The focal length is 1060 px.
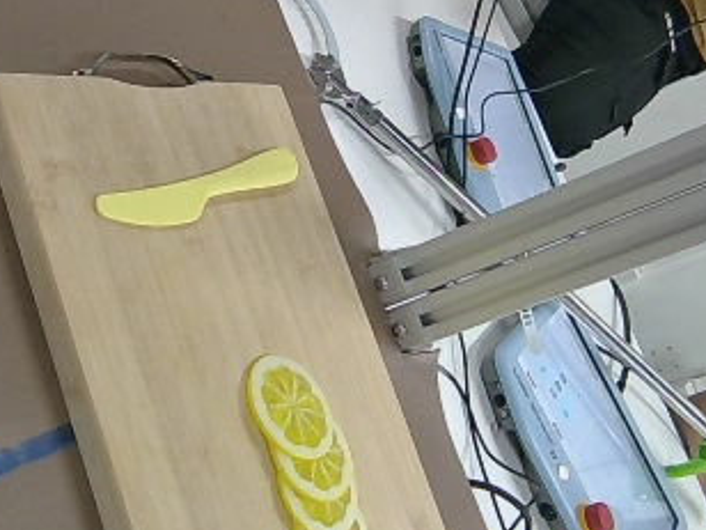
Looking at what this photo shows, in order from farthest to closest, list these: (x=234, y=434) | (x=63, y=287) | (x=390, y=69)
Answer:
1. (x=390, y=69)
2. (x=234, y=434)
3. (x=63, y=287)

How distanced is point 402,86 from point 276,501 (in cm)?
63.6

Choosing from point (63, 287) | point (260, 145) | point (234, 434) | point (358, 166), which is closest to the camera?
point (63, 287)

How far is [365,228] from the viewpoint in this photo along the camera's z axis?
0.72m

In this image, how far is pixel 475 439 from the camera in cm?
95.8

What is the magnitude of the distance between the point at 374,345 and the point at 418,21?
57.0cm

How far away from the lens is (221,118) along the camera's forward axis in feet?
2.02

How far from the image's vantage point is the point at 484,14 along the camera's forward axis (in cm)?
135.9

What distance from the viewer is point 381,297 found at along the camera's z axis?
0.71m

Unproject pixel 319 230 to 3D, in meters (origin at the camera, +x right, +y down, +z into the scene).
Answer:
(-0.021, -0.022, 0.661)

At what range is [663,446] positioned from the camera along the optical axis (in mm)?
1286

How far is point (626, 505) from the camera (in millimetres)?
1096

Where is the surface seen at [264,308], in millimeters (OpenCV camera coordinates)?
(-49, 24, 591)

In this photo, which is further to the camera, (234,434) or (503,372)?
(503,372)

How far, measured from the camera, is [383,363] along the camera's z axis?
66.7 cm

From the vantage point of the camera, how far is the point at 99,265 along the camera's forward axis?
19.76 inches

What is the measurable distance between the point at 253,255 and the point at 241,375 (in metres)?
0.07

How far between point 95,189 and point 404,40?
687mm

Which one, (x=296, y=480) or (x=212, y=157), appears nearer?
(x=296, y=480)

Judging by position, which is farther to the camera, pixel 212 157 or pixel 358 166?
pixel 358 166

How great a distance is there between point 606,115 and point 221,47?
0.93m

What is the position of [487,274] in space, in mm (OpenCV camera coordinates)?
(83, 5, 668)

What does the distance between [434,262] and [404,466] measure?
0.423ft
